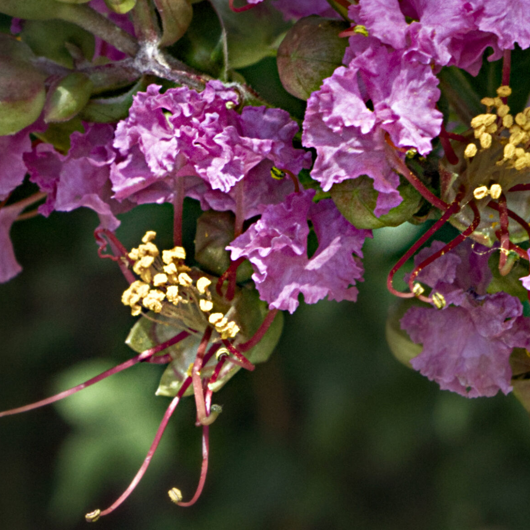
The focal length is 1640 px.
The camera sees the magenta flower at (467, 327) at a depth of 6.0 in.
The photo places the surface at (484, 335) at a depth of 6.0 in.
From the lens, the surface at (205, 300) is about 6.0 in away.
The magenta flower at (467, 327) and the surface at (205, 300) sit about 1.0 in from each other.
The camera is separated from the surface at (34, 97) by 6.0 in.
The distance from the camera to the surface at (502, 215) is 5.9 in.
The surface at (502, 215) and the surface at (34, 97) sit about 1.7 in from each other.
